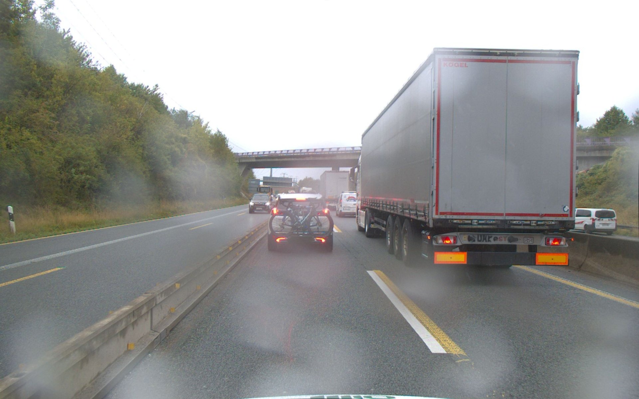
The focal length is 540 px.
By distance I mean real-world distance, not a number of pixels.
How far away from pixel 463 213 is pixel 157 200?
40.7m

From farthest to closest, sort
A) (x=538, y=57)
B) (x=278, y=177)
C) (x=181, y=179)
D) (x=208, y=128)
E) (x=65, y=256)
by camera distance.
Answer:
(x=208, y=128), (x=181, y=179), (x=278, y=177), (x=65, y=256), (x=538, y=57)

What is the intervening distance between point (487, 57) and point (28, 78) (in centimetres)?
3291

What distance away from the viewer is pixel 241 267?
11336 mm

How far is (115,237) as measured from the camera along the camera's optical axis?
729 inches

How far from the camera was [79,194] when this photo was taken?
3163 cm

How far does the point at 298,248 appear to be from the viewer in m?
13.6

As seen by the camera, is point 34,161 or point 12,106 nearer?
point 34,161

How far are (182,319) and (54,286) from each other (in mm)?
3742

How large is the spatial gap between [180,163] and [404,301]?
173 feet

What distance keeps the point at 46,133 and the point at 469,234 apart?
78.0 feet

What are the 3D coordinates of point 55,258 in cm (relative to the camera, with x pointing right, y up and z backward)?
(-618, -136, -1231)

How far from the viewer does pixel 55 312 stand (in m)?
6.85

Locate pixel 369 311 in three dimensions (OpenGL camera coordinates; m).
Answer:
(0.60, -1.45, -7.14)

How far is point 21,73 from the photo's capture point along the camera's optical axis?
95.8 ft

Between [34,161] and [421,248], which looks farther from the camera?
[34,161]

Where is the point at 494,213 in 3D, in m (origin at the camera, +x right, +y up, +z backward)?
(2.88, -0.28, -9.11)

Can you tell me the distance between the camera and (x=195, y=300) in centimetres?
718

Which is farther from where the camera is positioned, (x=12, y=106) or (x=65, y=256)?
(x=12, y=106)

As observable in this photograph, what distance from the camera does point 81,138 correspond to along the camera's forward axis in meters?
34.1

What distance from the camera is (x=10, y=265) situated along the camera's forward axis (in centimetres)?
1114

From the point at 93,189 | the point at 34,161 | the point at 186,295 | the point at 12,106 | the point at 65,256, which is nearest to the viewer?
the point at 186,295

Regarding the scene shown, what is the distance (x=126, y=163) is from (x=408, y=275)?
32.5m
